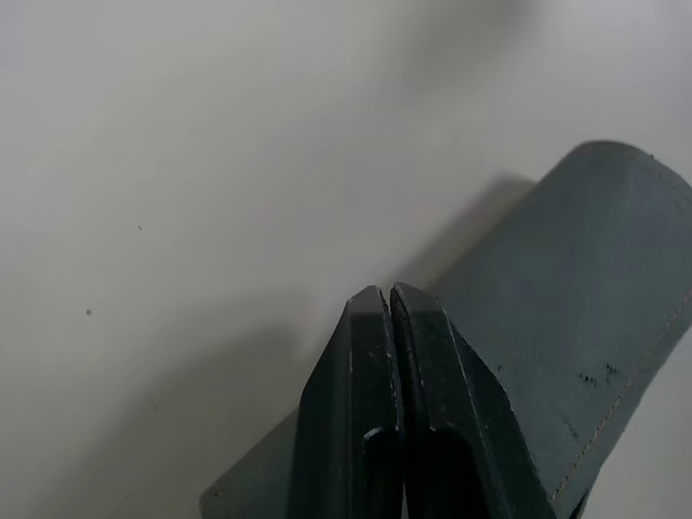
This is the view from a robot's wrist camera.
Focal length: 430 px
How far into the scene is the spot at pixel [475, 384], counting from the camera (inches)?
2.6 in
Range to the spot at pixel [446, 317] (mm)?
78 mm
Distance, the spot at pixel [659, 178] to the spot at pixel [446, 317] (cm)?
10.1 cm
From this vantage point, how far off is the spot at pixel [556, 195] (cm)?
12.8 cm
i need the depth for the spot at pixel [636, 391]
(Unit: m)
0.109 m
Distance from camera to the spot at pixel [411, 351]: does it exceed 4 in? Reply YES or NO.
NO
